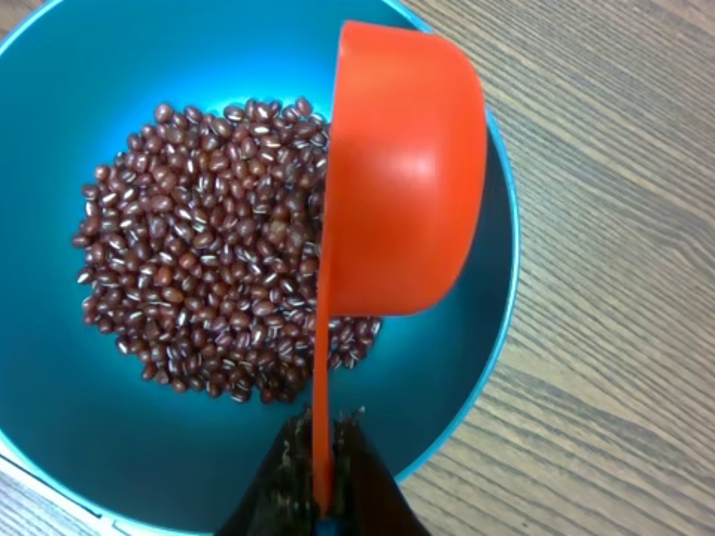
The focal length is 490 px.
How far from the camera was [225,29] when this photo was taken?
0.526 ft

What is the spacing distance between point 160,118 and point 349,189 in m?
0.122

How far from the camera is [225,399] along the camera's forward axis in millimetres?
187

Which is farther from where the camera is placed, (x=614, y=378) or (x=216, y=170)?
(x=614, y=378)

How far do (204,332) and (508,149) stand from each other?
0.166 metres

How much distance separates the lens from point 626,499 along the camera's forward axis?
0.796 ft

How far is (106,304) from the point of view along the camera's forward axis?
0.177m

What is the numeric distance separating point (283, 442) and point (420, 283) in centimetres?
4.3

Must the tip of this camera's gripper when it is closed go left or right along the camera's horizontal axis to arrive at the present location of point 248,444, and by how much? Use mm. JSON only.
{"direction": "left", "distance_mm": 35}

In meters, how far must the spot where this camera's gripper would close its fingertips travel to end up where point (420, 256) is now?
0.041

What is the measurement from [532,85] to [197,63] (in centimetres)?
16.0

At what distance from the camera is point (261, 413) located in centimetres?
18.6

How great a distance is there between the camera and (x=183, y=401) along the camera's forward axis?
18.2 centimetres

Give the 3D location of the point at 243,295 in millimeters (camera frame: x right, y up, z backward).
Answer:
(-43, -11, -182)

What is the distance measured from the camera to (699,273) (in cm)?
24.4

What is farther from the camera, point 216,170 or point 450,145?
point 216,170

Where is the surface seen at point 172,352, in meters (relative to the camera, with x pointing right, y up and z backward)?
(-0.071, -0.032, -0.182)

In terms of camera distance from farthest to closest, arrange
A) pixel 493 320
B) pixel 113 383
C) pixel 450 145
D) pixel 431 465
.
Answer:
pixel 431 465 → pixel 113 383 → pixel 493 320 → pixel 450 145

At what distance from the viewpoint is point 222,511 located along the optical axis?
0.141 metres

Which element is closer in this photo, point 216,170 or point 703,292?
point 216,170

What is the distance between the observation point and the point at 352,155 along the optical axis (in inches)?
3.77

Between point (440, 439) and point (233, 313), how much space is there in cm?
9.1

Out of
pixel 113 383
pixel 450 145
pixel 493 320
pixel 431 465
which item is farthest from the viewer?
pixel 431 465

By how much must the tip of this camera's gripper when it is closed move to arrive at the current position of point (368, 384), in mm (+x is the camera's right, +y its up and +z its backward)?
(9, -9, -86)

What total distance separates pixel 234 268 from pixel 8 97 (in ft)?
0.289

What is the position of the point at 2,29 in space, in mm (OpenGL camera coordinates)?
(-176, 119, -229)

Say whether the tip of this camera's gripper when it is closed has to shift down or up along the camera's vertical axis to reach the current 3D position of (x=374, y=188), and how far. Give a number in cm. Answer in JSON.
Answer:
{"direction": "up", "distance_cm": 5.0}
